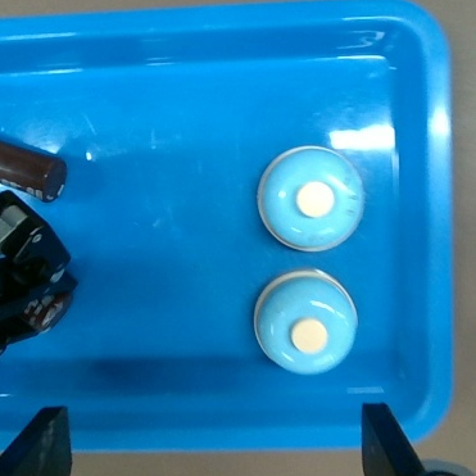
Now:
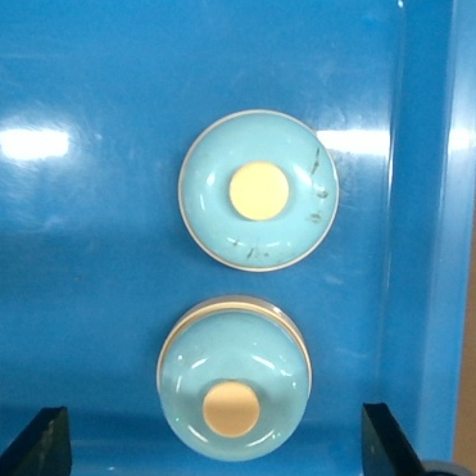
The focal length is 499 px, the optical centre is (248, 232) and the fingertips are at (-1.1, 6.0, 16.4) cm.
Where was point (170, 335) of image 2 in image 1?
[260, 297]
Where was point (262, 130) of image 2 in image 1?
[311, 160]
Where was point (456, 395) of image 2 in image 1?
[452, 332]
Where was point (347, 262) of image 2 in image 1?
[372, 240]
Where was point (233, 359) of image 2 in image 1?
[306, 306]
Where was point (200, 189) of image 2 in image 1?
[276, 201]
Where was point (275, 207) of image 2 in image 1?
[325, 208]
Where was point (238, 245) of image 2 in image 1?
[304, 235]
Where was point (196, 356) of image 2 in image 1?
[283, 306]
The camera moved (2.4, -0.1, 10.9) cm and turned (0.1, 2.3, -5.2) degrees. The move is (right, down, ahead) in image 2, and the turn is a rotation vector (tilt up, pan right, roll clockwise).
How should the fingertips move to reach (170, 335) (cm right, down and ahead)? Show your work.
In image 1: (260, 297)
Lens distortion: small
Without the rotation = (260, 297) rotated by (-0.1, -2.3, 5.2) degrees = (234, 298)
Parallax in x = 234 − 170 = 64 px
Pixels from centre = 234 − 248 = -14 px
Depth = (focal length × move right − pixels from centre × move ahead) / parallax = (499 × 2.4 − (-14) × 10.9) / 64 = (1197.6 − (-152.6)) / 64 = 1350.2 / 64 = 21.1 cm
Right of the camera = (x − centre x) × depth / focal length = (170 − 248) × 21.1 / 499 = -3.3 cm
Down from the camera = (y − centre y) × depth / focal length = (335 − 232) × 21.1 / 499 = 4.4 cm
Offset = (right, down, depth) − fingertips = (-3.3, 4.4, 21.1) − (-1.1, 6.0, 16.4) = (-2.2, -1.6, 4.7) cm
Between the fingers? no
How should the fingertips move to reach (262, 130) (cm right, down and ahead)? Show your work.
In image 1: (311, 160)
Lens distortion: small
Without the rotation = (311, 160) rotated by (-0.1, -2.3, 5.2) degrees = (297, 166)
Parallax in y = 166 − 130 = 36 px
Pixels from centre = 166 − 232 = -66 px
Depth = (focal length × move down − pixels from centre × move ahead) / parallax = (499 × (-0.1) − (-66) × 10.9) / 36 = (-49.9 − (-719.4)) / 36 = 669.5 / 36 = 18.6 cm
Right of the camera = (x − centre x) × depth / focal length = (262 − 248) × 18.6 / 499 = 0.5 cm
Down from the camera = (y − centre y) × depth / focal length = (130 − 232) × 18.6 / 499 = -3.8 cm
Offset = (right, down, depth) − fingertips = (0.5, -3.8, 18.6) − (-1.1, 6.0, 16.4) = (1.6, -9.8, 2.2) cm
Between the fingers? no
